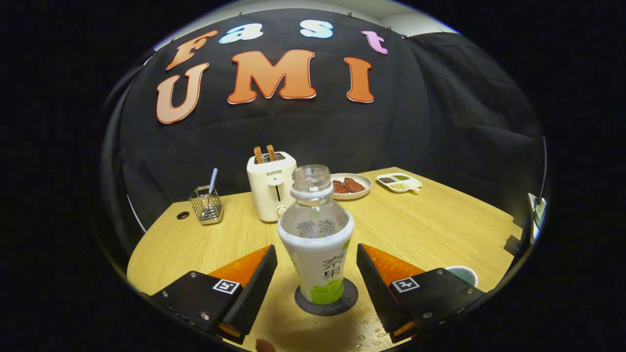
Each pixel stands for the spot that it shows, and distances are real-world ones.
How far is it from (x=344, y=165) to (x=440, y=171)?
783 millimetres

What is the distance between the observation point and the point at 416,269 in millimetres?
84

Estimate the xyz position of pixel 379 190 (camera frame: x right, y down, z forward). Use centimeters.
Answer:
(20.9, 3.3, 51.0)

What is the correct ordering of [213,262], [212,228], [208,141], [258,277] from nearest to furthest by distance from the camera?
[258,277]
[213,262]
[212,228]
[208,141]

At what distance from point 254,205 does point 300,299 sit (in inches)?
13.54

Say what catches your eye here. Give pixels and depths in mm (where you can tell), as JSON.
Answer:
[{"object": "clear uncapped bottle", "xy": [317, 239]}, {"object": "divided dish", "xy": [399, 182], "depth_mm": 539}, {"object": "wire holder", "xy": [206, 205]}, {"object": "dark round coaster", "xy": [327, 309]}, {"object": "white toaster", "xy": [270, 188], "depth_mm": 338}, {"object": "wooden table", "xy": [430, 230], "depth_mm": 309}]

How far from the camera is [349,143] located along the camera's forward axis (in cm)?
68.2

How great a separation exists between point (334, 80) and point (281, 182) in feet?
1.89

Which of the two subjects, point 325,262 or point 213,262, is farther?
point 213,262

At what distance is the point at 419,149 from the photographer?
862 millimetres

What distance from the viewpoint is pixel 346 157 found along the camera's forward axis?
2.296 feet

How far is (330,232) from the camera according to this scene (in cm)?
10.2

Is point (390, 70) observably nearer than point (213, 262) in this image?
No

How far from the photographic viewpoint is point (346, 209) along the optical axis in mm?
425

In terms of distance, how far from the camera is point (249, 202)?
466 mm

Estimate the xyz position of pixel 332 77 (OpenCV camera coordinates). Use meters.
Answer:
(0.065, -0.522, 0.551)

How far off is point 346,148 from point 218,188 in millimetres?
572

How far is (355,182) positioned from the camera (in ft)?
1.81
